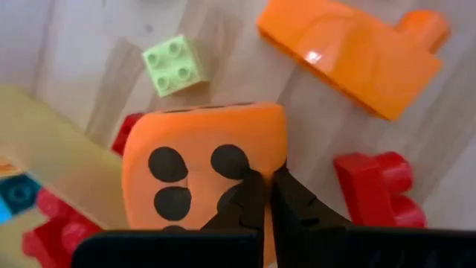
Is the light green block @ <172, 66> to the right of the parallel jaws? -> No
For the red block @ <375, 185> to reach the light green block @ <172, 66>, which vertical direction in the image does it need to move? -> Up
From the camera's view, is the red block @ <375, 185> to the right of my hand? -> Yes
